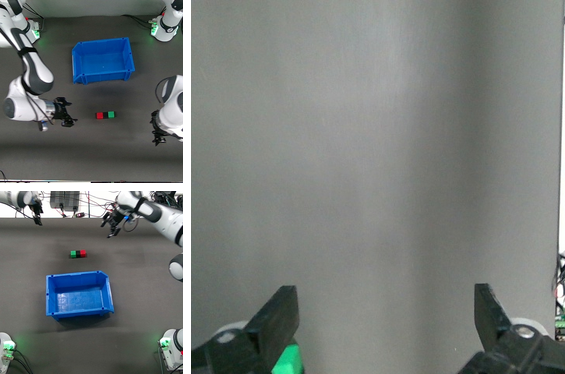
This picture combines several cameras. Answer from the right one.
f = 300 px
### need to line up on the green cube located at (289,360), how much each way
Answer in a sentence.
Move the gripper 13.5 centimeters to the left and 16.6 centimeters down.

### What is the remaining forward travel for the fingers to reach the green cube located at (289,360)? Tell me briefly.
Estimated 19.3 centimeters.

